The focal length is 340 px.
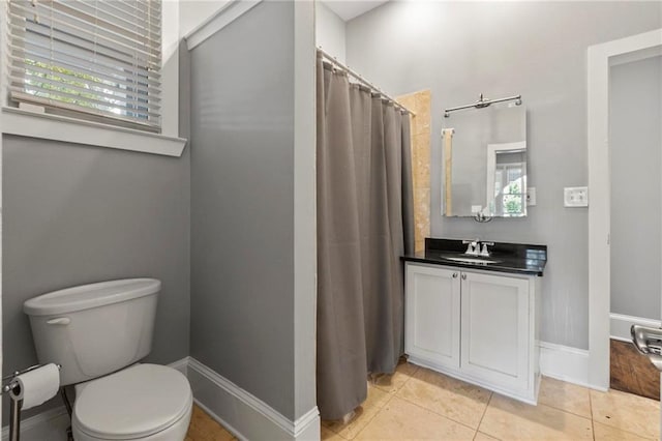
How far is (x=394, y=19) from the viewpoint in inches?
111

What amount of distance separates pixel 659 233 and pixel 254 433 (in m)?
3.17

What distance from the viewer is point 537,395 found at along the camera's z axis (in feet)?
6.39

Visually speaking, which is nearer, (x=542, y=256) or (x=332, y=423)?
(x=332, y=423)

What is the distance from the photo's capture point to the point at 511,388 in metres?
1.91

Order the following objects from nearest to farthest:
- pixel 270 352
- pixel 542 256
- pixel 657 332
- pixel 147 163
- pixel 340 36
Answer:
pixel 657 332, pixel 270 352, pixel 147 163, pixel 542 256, pixel 340 36

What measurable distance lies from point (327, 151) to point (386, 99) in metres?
0.75

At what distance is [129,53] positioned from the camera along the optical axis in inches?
71.2

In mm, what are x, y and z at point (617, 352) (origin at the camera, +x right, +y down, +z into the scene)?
(2083, 961, 2492)

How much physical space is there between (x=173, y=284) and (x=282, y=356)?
0.87 meters

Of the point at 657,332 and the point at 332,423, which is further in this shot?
the point at 332,423

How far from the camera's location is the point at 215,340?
1845mm

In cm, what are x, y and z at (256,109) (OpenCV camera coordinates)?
(-35, -52, 161)

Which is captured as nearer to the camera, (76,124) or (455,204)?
(76,124)

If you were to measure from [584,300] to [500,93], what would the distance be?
4.68 ft

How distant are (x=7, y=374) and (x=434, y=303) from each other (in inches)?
85.0

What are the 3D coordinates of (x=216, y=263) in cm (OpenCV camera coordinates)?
(-61, 23, 184)

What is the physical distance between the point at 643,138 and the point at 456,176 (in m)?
1.58

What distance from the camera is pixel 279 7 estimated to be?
149 centimetres

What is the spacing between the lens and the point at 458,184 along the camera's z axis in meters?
2.48

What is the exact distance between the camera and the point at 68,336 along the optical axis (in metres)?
1.40

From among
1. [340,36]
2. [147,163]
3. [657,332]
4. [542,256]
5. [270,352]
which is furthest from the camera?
[340,36]

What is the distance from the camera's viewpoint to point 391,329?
6.90ft
